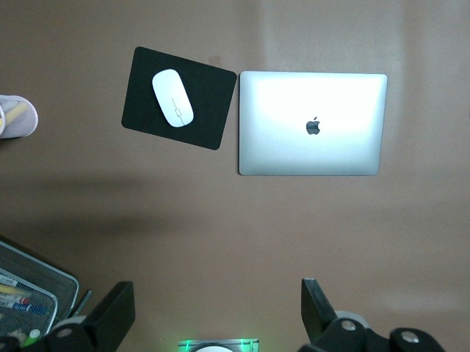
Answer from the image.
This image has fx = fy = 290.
Query: how wide the laptop is?
Result: Close to 21.0 cm.
Query: I'm curious how long the laptop is.
Result: I'd say 30.1 cm.
